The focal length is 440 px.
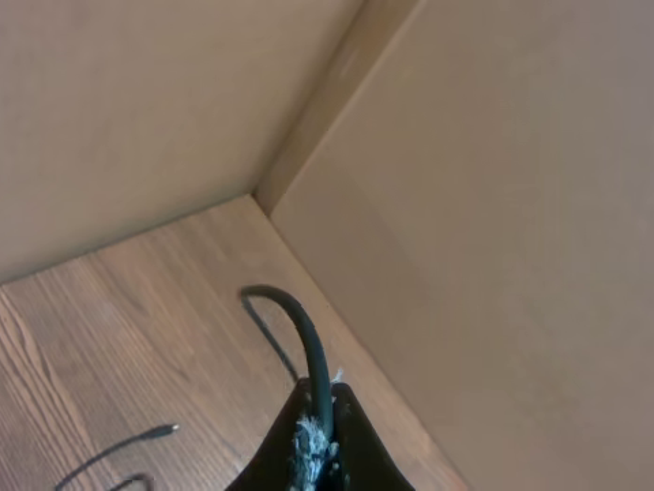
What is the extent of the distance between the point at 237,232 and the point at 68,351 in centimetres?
29.5

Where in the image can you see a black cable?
[299,328]

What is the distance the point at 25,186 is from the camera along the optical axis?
429 mm

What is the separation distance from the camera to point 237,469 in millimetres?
534

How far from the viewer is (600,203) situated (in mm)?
416

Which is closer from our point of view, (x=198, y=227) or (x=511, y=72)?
(x=511, y=72)

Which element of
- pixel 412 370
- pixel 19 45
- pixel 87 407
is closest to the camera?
pixel 19 45

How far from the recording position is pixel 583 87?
1.295ft

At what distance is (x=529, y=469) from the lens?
57.4 centimetres

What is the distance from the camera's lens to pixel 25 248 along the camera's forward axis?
0.510 meters

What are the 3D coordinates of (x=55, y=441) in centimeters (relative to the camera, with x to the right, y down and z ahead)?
(-29.0, 20.9, 46.9)

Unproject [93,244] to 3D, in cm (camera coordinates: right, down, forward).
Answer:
(-31.8, -0.1, 60.1)

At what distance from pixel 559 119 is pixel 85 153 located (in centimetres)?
46.9

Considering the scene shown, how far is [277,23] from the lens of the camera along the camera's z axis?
47.9cm

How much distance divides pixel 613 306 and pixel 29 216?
0.611m

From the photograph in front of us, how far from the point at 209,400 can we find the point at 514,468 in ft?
1.368

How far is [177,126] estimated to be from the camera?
0.513 meters

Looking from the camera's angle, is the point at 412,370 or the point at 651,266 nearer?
the point at 651,266
